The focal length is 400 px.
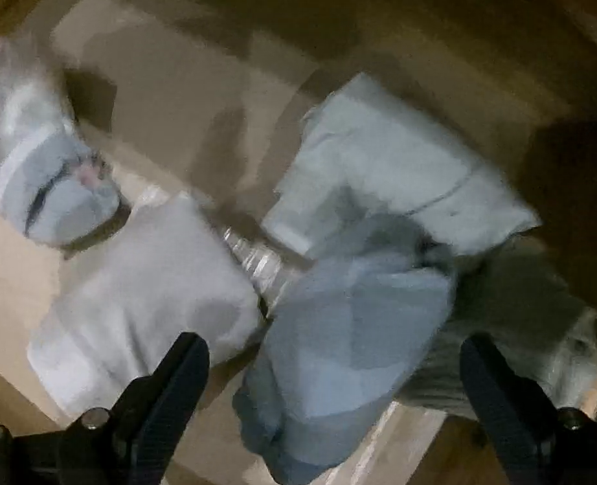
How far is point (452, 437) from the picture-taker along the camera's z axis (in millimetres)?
168

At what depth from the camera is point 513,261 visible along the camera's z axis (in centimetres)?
14.1

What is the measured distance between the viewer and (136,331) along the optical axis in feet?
0.395

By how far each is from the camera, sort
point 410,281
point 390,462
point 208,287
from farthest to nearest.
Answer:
point 390,462, point 208,287, point 410,281

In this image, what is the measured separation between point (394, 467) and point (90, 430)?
0.148m

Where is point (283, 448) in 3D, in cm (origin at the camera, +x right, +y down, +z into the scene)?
(-0.6, 6.8, 12.0)

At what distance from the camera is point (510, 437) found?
7.1 cm

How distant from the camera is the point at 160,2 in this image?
0.187 meters

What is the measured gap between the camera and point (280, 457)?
122 millimetres

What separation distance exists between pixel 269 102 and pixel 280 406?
135mm

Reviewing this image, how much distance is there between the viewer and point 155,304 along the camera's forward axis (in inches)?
4.87

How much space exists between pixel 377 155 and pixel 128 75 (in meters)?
0.134

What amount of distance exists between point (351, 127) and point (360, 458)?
147mm

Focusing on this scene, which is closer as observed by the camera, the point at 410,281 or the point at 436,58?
the point at 410,281

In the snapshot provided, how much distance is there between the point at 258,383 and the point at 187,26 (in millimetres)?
179

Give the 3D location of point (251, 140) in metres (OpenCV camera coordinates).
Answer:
(-0.022, -0.047, 0.180)

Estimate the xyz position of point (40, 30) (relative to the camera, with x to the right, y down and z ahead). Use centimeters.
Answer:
(-16.0, -12.4, 17.7)

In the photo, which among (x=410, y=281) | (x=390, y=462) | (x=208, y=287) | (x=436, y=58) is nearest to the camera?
(x=410, y=281)

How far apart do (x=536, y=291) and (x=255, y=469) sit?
0.141 meters

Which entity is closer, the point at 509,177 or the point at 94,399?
the point at 94,399

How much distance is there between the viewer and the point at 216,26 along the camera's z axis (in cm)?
18.7

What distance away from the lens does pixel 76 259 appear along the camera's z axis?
165 millimetres

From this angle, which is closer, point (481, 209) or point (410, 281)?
point (410, 281)
